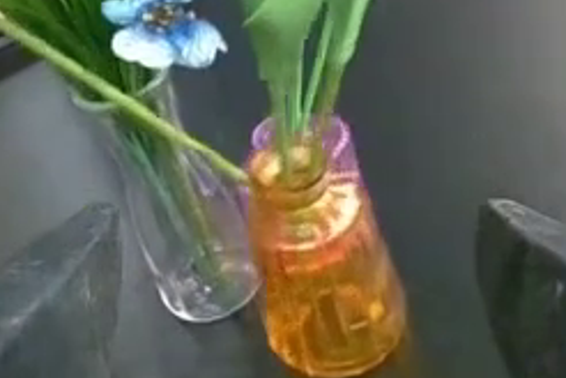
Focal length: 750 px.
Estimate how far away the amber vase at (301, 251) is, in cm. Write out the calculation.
True span ≈ 5.9 cm
Endpoints: (256, 259), (383, 238)
Span in the image = √((383 - 256)² + (259 - 238)²) = 129 px
Depth = focal length · true span / span in the image = 750 · 5.9 / 129 = 34.3 cm
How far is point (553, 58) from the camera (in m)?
0.490
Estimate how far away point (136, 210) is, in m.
0.359
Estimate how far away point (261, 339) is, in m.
0.377
